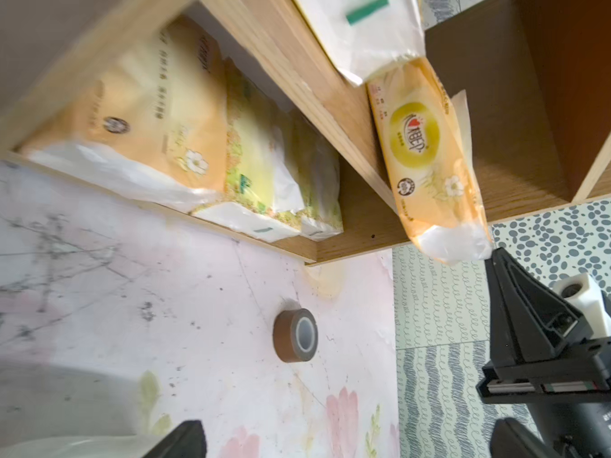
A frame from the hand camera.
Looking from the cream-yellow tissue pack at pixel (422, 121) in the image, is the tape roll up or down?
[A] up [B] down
[B] down
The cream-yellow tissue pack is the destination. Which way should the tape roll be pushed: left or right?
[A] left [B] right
[B] right
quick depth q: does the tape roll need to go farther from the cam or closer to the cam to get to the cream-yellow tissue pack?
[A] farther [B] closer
[B] closer
